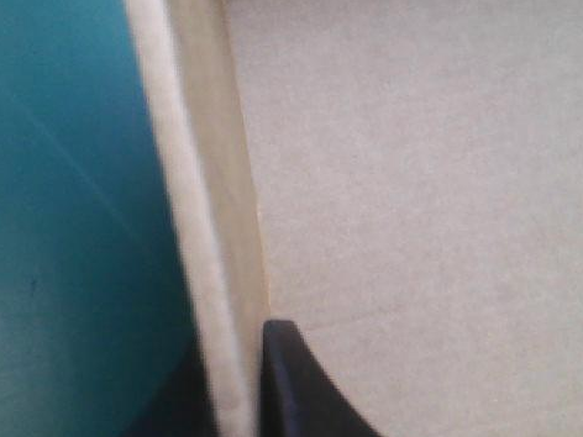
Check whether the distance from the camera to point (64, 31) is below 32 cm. Yes
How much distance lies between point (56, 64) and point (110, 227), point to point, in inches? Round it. Roughly 2 in
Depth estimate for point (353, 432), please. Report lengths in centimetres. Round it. Roughly 8 cm
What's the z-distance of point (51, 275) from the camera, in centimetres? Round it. Roughly 20 cm
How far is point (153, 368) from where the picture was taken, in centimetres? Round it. Roughly 21 cm
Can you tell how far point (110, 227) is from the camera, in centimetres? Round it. Roughly 20 cm
